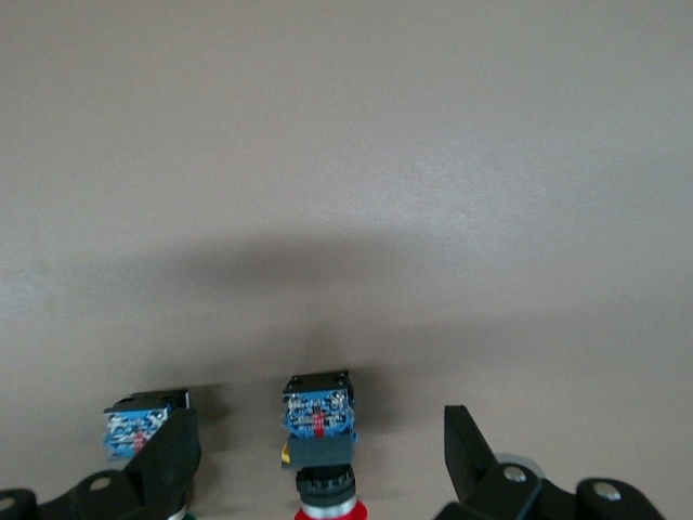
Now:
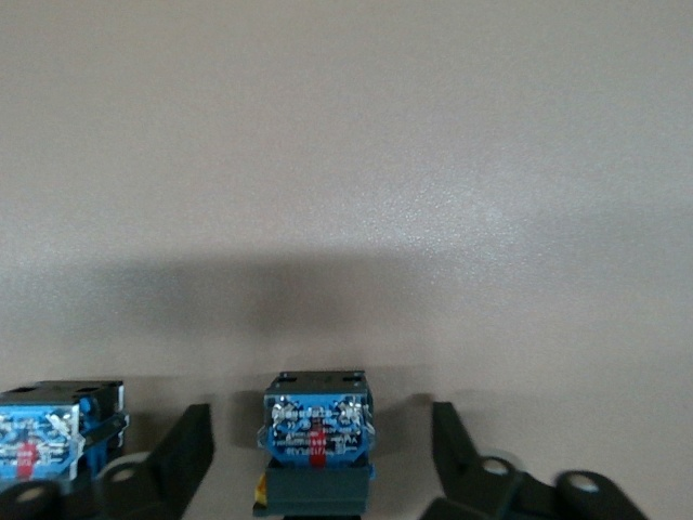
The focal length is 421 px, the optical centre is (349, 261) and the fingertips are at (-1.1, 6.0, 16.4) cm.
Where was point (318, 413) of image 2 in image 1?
[316, 403]
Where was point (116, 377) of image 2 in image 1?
[182, 386]
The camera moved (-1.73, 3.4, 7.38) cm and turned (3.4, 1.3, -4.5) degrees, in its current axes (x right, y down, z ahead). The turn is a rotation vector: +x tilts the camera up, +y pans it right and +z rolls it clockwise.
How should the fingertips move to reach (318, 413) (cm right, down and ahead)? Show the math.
Same point in image 1: (316, 403)
Lens distortion: small
With the camera's turn undone = (316, 403) rotated by (-3.4, -1.3, 4.5) degrees = (293, 428)
Shift in x = 293 - 318 = -25 px
Pixels from centre = 293 - 349 = -56 px
Depth = (focal length × move right - pixels from centre × move ahead) / shift = (421 × (-1.73) - (-56) × 7.38) / (-25) = (-728.33 - (-413.28)) / (-25) = -315.05 / (-25) = 12.6 cm
Right of the camera = (x - centre x) × depth / focal length = (318 - 349) × 12.6 / 421 = -0.9 cm
Down from the camera = (y - centre y) × depth / focal length = (413 - 261) × 12.6 / 421 = 4.5 cm
From the fingertips = (right, down, depth) - fingertips = (-0.9, 4.5, 12.6) - (-1.1, 6.0, 16.4) = (0.2, -1.5, -3.8) cm
Between the fingers? no
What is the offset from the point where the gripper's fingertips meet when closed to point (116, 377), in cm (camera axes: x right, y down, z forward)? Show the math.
Same point in image 1: (182, 386)
Lens distortion: small
With the camera's turn undone = (182, 386) rotated by (-3.4, -1.3, 4.5) degrees = (157, 401)
Shift in x = 157 - 116 = 41 px
Pixels from centre = 157 - 349 = -192 px
Depth = (focal length × move right - pixels from centre × move ahead) / shift = (421 × (-1.73) - (-192) × 7.38) / 41 = (-728.33 - (-1416.96)) / 41 = 688.63 / 41 = 16.8 cm
Right of the camera ≈ -9.4 cm
Down from the camera ≈ 4.7 cm
From the fingertips = (right, down, depth) - fingertips = (-9.4, 4.7, 16.8) - (-1.1, 6.0, 16.4) = (-8.3, -1.3, 0.4) cm
Between the fingers? no
